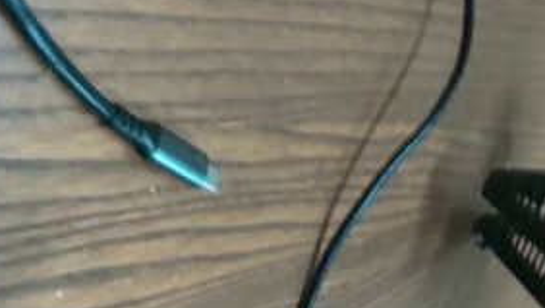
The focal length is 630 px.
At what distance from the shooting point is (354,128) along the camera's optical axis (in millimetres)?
263

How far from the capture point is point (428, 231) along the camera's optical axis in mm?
343

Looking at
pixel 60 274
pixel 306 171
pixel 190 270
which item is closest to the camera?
pixel 60 274

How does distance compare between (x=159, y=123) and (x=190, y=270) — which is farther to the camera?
(x=190, y=270)

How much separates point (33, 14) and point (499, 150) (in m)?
0.336

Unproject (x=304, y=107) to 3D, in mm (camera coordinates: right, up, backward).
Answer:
(12, 17, -233)

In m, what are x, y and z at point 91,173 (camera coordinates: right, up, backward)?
(-0.046, -0.005, -0.166)

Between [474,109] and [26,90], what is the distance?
0.914 ft

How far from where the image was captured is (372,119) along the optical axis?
27.4cm

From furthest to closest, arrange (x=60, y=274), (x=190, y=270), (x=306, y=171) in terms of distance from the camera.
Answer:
(x=306, y=171)
(x=190, y=270)
(x=60, y=274)

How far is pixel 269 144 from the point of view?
222 mm

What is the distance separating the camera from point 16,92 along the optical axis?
0.482 ft

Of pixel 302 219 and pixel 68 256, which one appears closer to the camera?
pixel 68 256

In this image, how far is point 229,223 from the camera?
21.2cm

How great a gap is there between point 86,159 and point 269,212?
82 mm

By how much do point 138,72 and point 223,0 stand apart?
3.8 cm

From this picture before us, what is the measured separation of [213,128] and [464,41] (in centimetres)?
18.6

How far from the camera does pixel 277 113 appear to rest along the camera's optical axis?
22.2 centimetres

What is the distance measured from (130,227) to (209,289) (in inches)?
1.73

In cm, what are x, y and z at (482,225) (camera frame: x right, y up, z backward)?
(13.6, -4.6, -39.7)

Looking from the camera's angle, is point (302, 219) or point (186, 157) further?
point (302, 219)

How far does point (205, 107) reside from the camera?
0.637 feet

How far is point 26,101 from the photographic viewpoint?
149 millimetres
